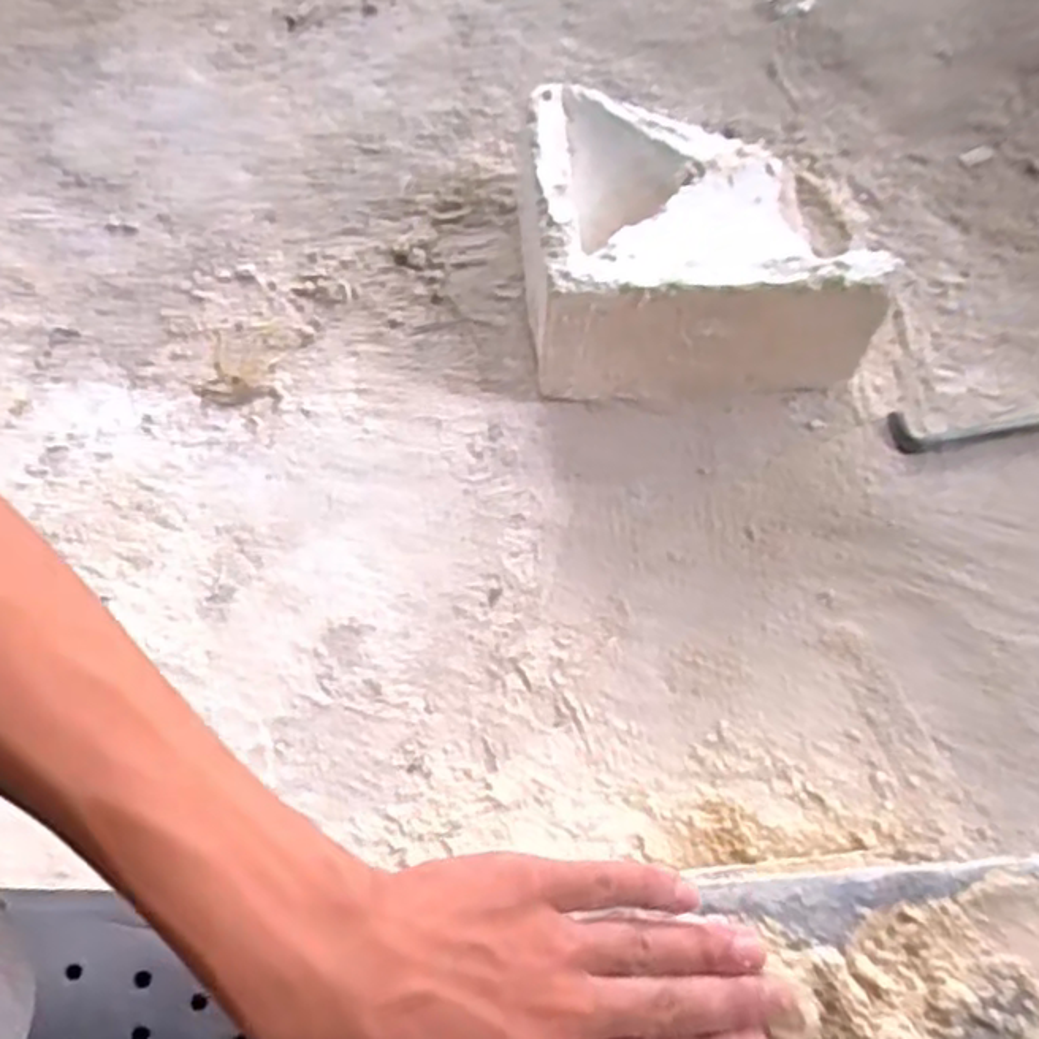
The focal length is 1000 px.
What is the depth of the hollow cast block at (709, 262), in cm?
61.3
